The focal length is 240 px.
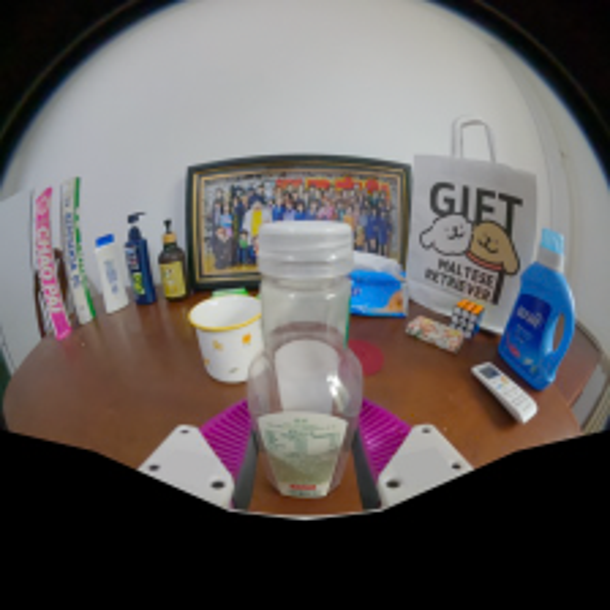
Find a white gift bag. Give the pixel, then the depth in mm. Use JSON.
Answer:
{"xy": [472, 246], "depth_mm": 371}

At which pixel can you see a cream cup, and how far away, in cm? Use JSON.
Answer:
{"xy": [227, 333], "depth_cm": 24.9}

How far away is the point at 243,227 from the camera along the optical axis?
561 mm

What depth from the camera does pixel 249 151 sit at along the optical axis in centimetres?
54.9

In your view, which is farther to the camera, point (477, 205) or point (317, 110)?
point (317, 110)

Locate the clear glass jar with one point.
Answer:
[303,355]

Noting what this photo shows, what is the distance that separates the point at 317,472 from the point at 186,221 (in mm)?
607

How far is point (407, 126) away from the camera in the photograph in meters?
0.543

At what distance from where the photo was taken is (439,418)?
0.223m

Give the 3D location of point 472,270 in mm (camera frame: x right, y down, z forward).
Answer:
(328, -65, 383)

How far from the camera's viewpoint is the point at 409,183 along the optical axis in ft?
1.761

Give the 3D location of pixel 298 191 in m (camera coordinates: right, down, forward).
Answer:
(-0.021, -0.280, 0.551)

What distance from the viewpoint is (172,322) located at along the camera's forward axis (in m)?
0.433

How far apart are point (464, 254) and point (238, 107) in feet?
2.316

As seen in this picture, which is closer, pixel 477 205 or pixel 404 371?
pixel 404 371

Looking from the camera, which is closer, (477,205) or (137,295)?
(477,205)

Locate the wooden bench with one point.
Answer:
(110,382)

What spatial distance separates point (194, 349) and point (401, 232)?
56.6 centimetres

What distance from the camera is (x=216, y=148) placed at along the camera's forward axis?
0.532m

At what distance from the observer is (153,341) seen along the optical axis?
367 millimetres

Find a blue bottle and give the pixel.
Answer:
[537,322]

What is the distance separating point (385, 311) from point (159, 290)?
611 millimetres
